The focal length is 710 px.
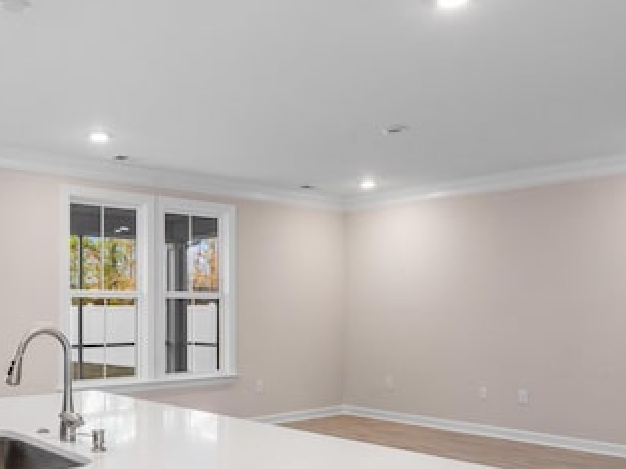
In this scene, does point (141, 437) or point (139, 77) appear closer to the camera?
point (141, 437)

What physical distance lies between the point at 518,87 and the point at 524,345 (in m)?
3.25

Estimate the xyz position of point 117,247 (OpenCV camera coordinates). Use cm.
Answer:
(-181, 12, 641)

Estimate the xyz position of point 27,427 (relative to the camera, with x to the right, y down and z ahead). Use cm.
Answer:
(-102, 70, 241)

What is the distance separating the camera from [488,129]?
17.5ft

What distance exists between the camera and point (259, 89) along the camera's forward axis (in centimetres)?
419

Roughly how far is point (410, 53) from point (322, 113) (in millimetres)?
1153

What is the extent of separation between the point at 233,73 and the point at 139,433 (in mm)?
2193

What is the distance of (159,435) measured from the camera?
90.4 inches

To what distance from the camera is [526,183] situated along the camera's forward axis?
22.9 feet

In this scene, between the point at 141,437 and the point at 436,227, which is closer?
the point at 141,437

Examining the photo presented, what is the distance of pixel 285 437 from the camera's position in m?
2.34

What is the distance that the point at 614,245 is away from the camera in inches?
254

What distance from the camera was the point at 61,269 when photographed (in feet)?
19.0

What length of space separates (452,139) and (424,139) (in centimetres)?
21

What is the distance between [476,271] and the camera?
730cm

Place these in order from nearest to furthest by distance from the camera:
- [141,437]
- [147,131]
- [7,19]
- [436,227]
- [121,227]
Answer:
[141,437] → [7,19] → [147,131] → [121,227] → [436,227]

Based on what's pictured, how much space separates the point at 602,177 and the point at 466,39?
137 inches

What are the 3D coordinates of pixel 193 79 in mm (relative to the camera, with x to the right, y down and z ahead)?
(-669, -861, 3944)

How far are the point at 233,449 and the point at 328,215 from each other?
6253mm

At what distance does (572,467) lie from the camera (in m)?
5.79

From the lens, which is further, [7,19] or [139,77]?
[139,77]

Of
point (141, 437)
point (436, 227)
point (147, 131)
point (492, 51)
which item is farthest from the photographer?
point (436, 227)
